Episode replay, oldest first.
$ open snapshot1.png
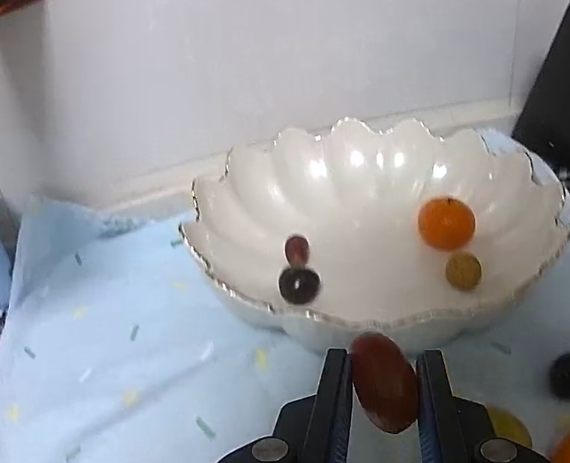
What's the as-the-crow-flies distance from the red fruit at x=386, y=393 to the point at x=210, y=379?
Around 20.2 centimetres.
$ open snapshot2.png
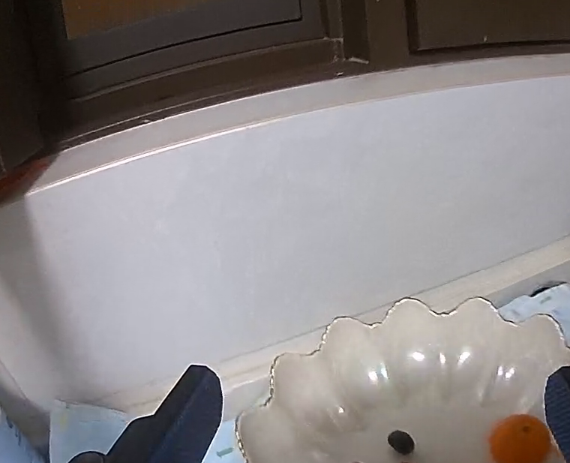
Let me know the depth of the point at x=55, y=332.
Looks like 33.3 centimetres.
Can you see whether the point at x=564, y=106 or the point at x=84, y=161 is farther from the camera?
The point at x=564, y=106 is farther.
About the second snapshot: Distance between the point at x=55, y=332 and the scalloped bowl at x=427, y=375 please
Approximately 31.3 centimetres.
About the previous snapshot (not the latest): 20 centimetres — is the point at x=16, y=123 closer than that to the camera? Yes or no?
No.
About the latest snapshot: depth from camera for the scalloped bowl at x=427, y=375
The scalloped bowl at x=427, y=375 sits about 37.0 centimetres away.
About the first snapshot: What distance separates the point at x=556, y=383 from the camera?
Its depth is about 23.1 centimetres.
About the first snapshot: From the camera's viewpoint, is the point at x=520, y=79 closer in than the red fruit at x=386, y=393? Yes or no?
No.
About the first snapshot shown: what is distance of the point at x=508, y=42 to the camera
It's about 48.7 centimetres away.
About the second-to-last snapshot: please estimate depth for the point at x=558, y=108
It's about 43.4 centimetres away.
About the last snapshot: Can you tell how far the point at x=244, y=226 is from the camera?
34.1 centimetres.
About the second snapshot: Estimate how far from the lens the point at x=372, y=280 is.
The point at x=372, y=280 sits about 39.4 centimetres away.
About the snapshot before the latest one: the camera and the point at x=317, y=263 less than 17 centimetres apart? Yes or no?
No.
